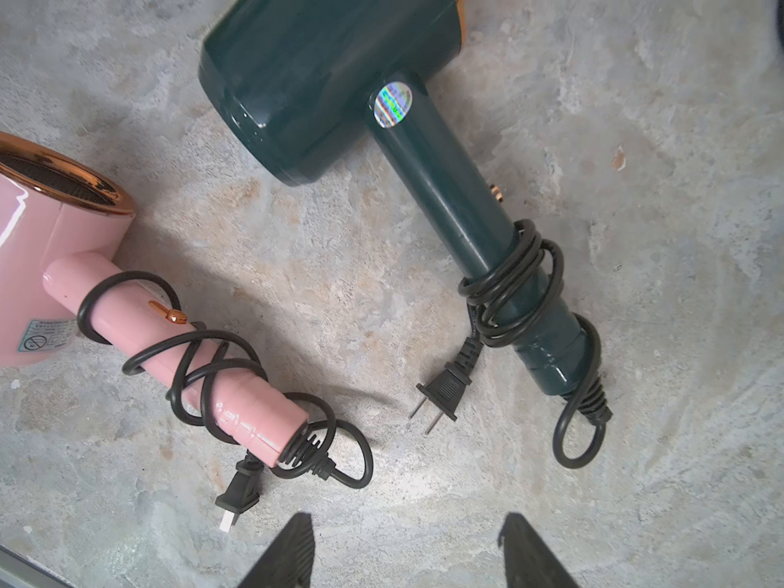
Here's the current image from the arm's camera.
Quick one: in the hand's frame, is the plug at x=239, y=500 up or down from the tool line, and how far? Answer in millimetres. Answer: Shift 101 millimetres down.
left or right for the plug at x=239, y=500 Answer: Left, no doubt.
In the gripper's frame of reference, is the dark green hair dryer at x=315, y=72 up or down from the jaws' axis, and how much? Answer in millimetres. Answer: The gripper should go 114 millimetres up.
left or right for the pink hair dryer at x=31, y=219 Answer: Left, no doubt.
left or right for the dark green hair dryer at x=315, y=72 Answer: Left, no doubt.
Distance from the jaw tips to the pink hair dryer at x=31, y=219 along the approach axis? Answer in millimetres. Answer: 124 millimetres ahead.
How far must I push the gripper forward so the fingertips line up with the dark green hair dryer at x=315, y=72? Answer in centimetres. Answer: 11.9 centimetres or so.
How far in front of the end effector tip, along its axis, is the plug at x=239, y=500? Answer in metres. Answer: Roughly 0.090 metres.
